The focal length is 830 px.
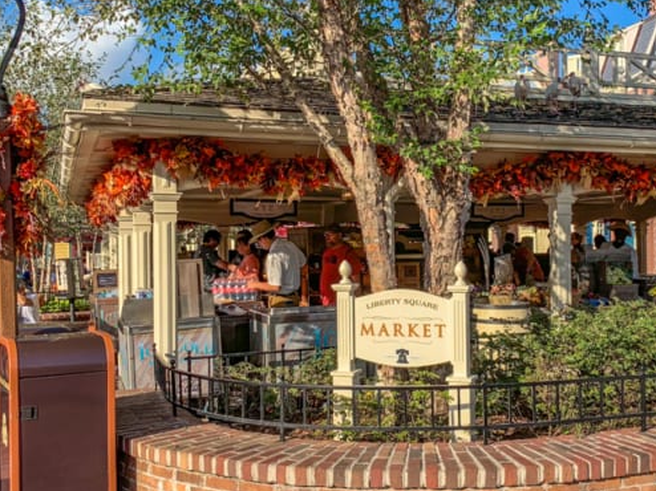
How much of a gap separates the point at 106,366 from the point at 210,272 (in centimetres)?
788

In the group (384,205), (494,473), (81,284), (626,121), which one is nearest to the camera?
(494,473)

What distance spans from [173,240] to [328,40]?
2714mm

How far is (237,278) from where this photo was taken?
9.84 m

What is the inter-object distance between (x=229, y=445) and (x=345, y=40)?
295 cm

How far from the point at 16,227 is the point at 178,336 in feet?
8.06

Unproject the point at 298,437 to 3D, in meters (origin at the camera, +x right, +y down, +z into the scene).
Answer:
(-0.18, 1.19, 5.12)

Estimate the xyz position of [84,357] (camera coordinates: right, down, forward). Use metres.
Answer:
(-1.36, 0.63, 4.77)

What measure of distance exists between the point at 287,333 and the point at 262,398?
3693 mm

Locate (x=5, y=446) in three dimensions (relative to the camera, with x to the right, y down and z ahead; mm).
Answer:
(-1905, 1197, 5069)

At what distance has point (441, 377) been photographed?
543 centimetres

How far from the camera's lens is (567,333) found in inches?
213

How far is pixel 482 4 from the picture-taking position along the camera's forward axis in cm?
611

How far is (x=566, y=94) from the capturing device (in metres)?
11.0

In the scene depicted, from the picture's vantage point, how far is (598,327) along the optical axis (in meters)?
5.37

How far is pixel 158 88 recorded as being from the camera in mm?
6826

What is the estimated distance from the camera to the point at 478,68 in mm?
5229

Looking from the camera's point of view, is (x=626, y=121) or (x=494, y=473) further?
(x=626, y=121)

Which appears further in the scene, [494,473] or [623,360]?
[623,360]

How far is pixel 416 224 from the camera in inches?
536

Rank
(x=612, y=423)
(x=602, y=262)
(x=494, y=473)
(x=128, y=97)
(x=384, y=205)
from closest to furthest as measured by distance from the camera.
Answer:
(x=494, y=473)
(x=612, y=423)
(x=384, y=205)
(x=128, y=97)
(x=602, y=262)

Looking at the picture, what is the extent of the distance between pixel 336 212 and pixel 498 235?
32.3 feet

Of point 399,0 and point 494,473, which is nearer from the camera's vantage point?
point 494,473
